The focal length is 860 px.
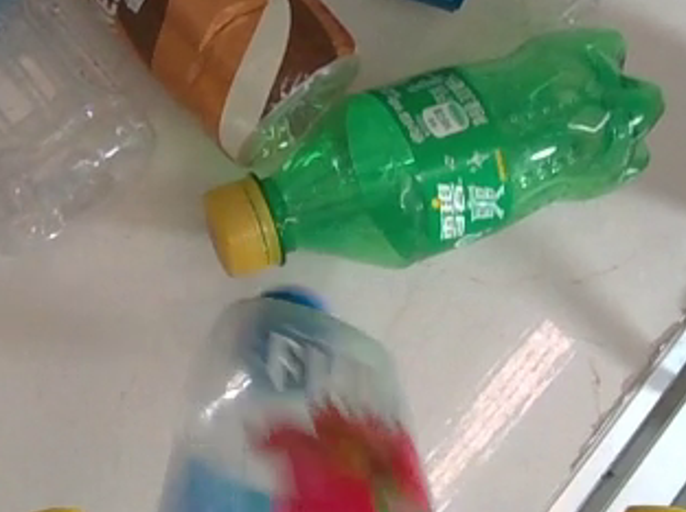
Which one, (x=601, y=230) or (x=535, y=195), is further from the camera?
(x=601, y=230)

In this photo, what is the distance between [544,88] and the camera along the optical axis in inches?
11.19

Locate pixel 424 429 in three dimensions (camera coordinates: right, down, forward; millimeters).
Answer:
(30, 64, 319)

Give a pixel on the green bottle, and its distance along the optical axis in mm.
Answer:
(483,158), 271 mm

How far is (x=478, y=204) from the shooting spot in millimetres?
275

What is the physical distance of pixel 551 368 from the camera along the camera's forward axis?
0.334 m

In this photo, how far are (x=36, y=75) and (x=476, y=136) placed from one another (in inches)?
5.30

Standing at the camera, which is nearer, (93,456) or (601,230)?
(93,456)

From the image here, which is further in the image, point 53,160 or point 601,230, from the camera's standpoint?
point 601,230

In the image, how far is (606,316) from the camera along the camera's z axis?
34.2 cm

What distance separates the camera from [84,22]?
0.305 m

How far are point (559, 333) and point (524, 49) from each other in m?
0.111

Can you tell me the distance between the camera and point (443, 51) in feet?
1.107

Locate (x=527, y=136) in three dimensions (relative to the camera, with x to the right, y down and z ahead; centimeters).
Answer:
(5.9, -3.9, 27.8)

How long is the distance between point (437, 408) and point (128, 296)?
0.391 feet

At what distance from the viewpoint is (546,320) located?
33.5 centimetres

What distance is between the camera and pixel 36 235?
0.890 ft

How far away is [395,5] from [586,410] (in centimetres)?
17.4
